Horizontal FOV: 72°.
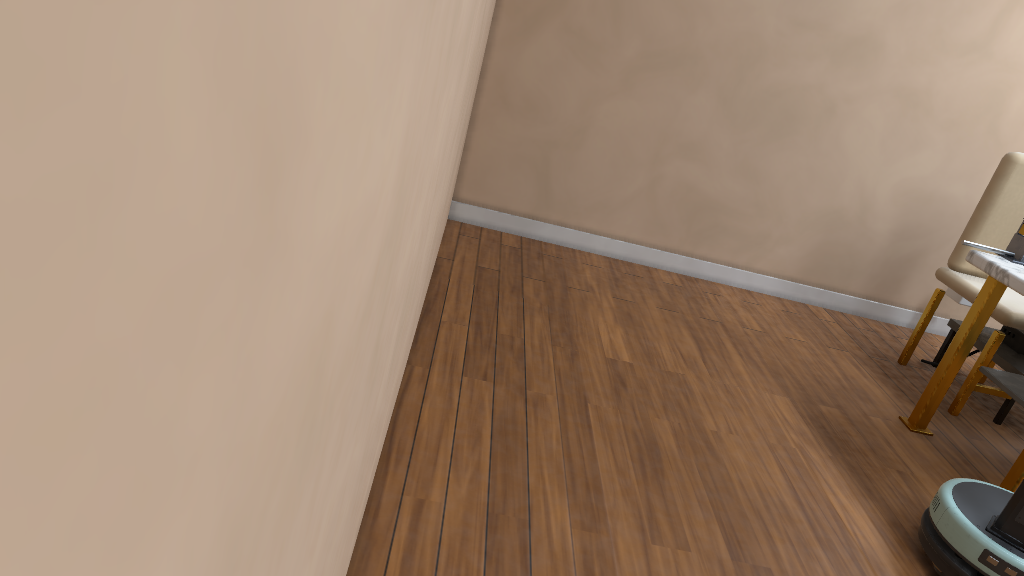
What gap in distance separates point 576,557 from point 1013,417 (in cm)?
259.9

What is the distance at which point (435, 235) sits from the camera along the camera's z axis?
231.8cm

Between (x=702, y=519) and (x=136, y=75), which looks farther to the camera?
(x=702, y=519)

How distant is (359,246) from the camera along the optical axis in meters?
0.519

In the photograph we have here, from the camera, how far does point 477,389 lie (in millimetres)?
2308

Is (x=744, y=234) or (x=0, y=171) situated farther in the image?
(x=744, y=234)

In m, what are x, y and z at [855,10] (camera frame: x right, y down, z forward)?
(1.654, -1.336, 3.392)

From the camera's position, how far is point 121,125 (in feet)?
0.447

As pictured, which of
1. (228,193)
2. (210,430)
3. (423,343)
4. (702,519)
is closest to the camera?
(228,193)

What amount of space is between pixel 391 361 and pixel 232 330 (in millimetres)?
1126

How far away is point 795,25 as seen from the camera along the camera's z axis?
3.420 metres

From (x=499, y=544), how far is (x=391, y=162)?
1320mm

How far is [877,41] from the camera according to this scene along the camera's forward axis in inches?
135.72

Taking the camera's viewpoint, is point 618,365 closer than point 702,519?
No

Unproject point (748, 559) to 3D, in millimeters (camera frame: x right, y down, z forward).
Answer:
(629, 722, 1873)

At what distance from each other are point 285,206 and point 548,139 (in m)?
3.458

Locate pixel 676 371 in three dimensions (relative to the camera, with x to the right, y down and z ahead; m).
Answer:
(0.652, 0.331, 2.790)

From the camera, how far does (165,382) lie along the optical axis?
0.191 m

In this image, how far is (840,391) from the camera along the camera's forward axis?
3003mm

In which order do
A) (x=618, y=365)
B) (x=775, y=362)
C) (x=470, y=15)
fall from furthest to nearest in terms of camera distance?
1. (x=775, y=362)
2. (x=618, y=365)
3. (x=470, y=15)

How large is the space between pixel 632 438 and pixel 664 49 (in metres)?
2.076

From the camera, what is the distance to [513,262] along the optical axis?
11.276 feet

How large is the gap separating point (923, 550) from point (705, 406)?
31.08 inches
